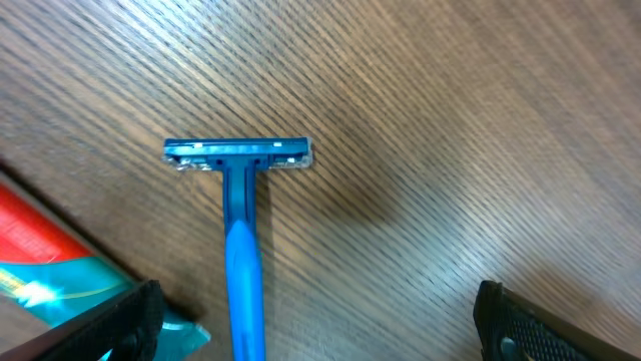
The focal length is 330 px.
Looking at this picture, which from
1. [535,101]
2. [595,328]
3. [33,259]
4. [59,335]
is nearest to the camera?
[59,335]

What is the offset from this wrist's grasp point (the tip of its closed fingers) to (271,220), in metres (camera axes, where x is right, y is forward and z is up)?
(-0.016, 0.018, 0.020)

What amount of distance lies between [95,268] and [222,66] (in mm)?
72

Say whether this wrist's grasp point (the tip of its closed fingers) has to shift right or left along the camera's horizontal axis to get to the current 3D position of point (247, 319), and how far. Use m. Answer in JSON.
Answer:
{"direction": "left", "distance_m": 0.022}

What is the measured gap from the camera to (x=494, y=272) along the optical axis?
0.433 feet

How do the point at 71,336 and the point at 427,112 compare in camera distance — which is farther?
the point at 427,112

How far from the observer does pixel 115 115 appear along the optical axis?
0.097 m

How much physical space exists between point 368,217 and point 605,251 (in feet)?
0.354

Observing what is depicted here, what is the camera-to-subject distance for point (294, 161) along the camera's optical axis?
0.101m

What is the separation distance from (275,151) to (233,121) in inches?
0.78

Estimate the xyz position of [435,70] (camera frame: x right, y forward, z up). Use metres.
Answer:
(0.038, 0.107, 0.037)

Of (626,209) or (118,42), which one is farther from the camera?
(626,209)

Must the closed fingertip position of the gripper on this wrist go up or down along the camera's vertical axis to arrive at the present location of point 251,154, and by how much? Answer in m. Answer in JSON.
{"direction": "up", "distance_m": 0.041}

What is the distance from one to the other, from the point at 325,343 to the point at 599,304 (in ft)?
0.410

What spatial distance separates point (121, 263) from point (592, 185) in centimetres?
17.8

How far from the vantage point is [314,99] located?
0.341 feet

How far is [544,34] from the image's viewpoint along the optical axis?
0.109 m

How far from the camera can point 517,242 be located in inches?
5.10

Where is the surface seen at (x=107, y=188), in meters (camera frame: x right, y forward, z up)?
(-0.068, 0.102, -0.002)

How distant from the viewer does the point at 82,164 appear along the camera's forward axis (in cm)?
9.9

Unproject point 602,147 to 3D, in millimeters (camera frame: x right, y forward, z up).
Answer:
(108, 124, 13)

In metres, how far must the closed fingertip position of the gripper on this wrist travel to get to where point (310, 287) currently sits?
0.028

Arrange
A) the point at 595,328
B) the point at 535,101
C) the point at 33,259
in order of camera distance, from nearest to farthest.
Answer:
the point at 33,259 → the point at 535,101 → the point at 595,328

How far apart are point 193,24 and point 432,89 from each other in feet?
0.252

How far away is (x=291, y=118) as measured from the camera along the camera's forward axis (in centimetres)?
10.5

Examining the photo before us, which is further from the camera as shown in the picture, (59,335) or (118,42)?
(118,42)

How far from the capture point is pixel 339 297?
12.5 cm
